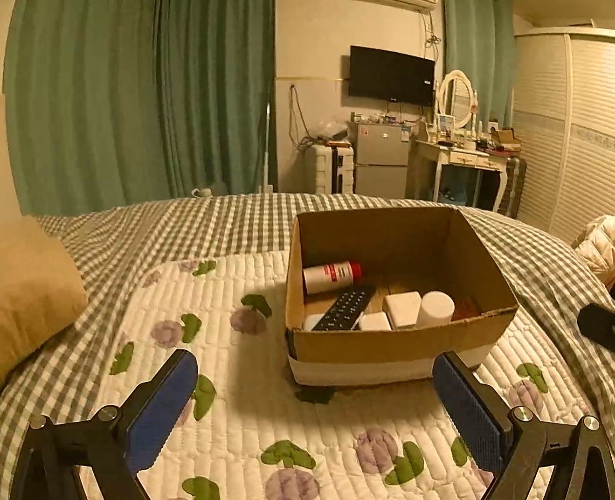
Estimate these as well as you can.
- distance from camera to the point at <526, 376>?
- 24.1 cm
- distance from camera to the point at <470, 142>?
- 200.8 cm
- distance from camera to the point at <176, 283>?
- 39.8 cm
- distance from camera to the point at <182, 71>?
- 185.8 cm
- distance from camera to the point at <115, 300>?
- 31.6 cm
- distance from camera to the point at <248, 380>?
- 27.8 cm
